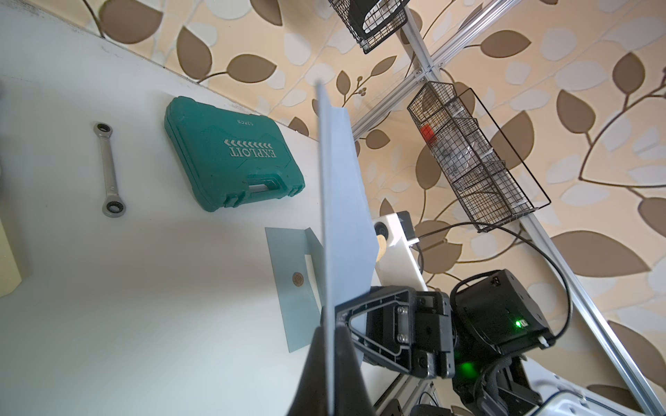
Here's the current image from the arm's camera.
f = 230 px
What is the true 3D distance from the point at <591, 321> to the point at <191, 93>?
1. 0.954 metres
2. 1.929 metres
1
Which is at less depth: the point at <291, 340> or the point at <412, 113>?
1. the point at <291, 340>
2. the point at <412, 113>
1
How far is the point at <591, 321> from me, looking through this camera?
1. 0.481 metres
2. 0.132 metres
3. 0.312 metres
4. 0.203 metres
1
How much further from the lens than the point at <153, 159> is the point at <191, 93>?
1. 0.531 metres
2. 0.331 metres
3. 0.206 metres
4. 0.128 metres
4
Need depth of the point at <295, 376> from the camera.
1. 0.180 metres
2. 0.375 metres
2
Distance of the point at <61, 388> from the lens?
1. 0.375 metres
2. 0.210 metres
2
